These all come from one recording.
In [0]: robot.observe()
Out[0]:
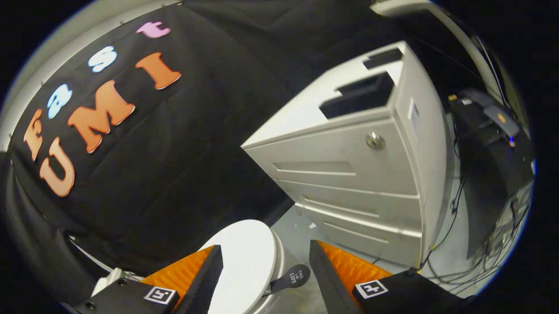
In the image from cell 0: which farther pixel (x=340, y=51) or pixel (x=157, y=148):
Pixel (x=340, y=51)
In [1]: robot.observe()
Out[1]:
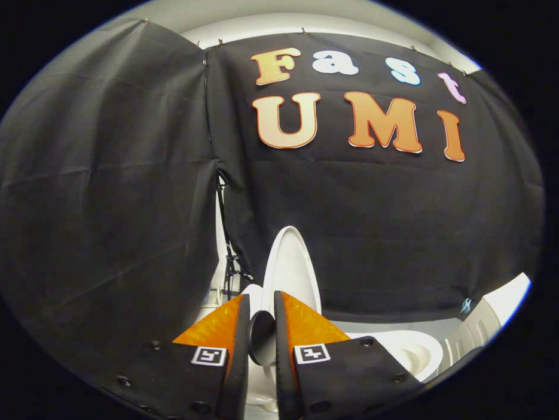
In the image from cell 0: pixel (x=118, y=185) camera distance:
76 centimetres
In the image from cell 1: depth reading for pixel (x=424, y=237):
85 centimetres
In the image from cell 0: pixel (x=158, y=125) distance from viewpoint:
89 centimetres
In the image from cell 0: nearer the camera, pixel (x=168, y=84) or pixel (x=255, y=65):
Pixel (x=168, y=84)
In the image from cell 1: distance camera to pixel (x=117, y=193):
48 centimetres
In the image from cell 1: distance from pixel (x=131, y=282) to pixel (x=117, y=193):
40 centimetres
